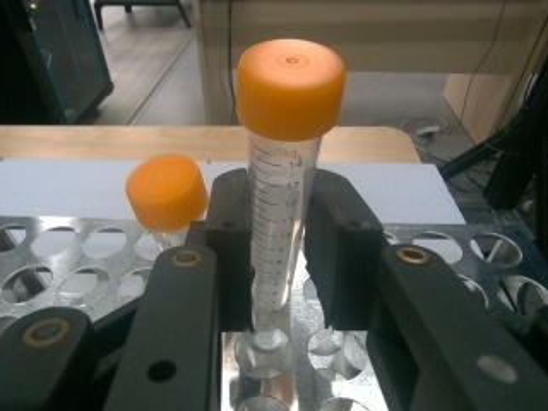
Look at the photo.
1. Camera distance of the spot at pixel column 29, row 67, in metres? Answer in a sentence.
Looking through the camera, the spot at pixel column 29, row 67 is about 1.26 m away.
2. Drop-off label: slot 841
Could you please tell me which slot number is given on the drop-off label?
Slot 841
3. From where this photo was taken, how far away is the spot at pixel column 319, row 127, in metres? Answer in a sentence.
In this image, the depth of the spot at pixel column 319, row 127 is roughly 0.06 m.
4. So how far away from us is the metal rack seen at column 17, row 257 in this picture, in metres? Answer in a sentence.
Relative to the camera, the metal rack seen at column 17, row 257 sits at a depth of 0.15 m.
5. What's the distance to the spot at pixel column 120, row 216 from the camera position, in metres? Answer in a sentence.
Seen from the camera, the spot at pixel column 120, row 216 lies at a depth of 0.28 m.
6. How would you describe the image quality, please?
Slightly soft and grainy, with indoor lighting.
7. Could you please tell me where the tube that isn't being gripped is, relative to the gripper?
It is to the left of the gripped tube, sitting in the metal rack behind the gripper's left finger.
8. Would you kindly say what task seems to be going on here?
The gripper seems to be picking up a capped tube from a rack or placing it into one.
